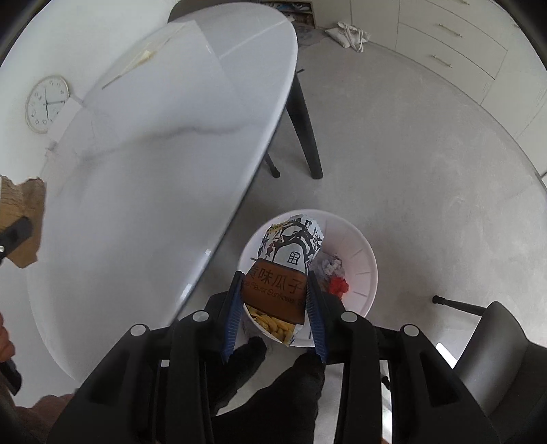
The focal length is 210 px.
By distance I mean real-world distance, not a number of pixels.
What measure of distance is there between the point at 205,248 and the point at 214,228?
18 millimetres

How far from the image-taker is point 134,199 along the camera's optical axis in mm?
208

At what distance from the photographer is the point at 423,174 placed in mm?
826

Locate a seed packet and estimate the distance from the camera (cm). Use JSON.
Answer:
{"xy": [285, 273], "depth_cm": 10.5}

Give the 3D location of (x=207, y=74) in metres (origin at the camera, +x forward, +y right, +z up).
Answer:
(0.240, -0.095, 0.219)

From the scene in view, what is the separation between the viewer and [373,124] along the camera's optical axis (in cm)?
95.1

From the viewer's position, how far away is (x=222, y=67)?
237 mm

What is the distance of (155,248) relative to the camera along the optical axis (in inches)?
7.21

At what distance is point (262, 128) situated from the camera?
18.6 centimetres

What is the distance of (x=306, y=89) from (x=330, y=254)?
3.590ft

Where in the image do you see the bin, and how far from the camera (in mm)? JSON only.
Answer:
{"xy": [361, 252], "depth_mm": 383}

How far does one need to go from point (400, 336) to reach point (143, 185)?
26.4 cm

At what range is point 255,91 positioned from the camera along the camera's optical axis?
8.00 inches

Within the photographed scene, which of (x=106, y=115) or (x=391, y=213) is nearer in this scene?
(x=106, y=115)

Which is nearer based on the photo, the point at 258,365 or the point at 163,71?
the point at 163,71

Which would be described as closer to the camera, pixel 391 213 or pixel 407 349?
pixel 407 349

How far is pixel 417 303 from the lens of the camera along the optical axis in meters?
0.710

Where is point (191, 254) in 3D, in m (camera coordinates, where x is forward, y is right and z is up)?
(0.172, -0.070, -0.026)

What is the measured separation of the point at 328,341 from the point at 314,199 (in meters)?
0.898
